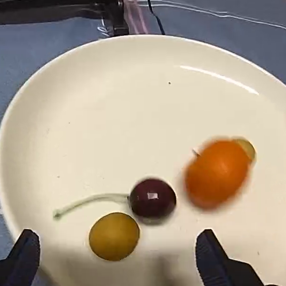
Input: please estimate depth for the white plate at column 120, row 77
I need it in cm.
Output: About 24.3cm
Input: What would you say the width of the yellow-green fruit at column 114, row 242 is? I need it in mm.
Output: About 29mm
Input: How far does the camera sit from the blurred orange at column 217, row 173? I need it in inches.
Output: About 6.3in
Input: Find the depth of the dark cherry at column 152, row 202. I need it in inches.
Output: About 6.3in
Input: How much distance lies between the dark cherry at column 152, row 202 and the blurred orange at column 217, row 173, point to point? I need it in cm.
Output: About 4.0cm
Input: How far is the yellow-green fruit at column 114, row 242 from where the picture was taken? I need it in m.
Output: About 0.155m
